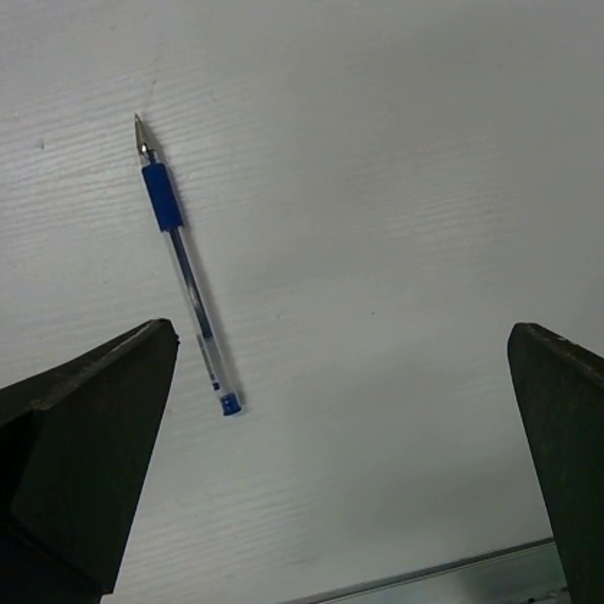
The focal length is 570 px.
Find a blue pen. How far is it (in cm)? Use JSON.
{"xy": [166, 207], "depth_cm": 24.2}
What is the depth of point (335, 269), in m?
0.248
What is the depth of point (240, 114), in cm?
25.1
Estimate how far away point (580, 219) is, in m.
0.250
